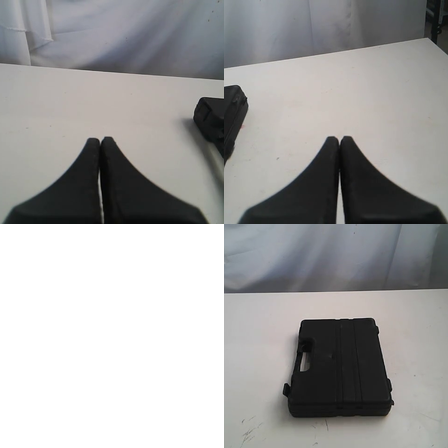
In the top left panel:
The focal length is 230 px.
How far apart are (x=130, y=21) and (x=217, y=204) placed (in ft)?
2.18

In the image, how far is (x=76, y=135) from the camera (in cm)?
43.1

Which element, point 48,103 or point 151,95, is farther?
point 151,95

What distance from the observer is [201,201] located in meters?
0.34

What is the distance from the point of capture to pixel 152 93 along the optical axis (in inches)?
23.73

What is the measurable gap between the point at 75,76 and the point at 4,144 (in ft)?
1.03

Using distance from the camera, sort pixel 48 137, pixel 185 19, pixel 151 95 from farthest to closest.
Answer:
1. pixel 185 19
2. pixel 151 95
3. pixel 48 137

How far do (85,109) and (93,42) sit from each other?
43.0cm

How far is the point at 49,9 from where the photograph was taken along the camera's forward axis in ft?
2.62

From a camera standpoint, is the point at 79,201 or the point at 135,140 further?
the point at 135,140

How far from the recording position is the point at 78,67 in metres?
0.91

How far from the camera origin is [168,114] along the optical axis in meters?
0.53

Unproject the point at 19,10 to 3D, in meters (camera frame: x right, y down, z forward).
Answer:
(-0.311, -0.345, 0.752)

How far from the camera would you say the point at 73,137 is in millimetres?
423

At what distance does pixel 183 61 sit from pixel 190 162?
60.4cm

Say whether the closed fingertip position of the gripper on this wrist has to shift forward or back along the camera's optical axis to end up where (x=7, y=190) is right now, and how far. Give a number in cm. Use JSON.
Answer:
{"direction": "forward", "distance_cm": 19.5}

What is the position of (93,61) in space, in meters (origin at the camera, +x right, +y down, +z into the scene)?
(-0.074, -0.196, 0.888)

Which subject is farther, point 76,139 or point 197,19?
point 197,19

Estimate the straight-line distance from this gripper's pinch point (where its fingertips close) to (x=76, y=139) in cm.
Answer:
30.7

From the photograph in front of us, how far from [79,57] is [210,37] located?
1.621ft

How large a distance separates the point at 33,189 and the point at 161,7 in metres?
0.73

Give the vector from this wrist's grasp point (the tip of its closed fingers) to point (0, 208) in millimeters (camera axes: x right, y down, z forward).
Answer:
(-137, 96, 173)

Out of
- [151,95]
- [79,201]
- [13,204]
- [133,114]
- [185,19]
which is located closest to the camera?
[79,201]

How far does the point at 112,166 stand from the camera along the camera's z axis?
0.09 m

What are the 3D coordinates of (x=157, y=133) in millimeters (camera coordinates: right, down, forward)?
(88, 42, 462)

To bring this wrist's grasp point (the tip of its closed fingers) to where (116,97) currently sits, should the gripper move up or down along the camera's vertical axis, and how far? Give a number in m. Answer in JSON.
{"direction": "up", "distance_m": 0.063}

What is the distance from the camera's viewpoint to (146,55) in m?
0.89
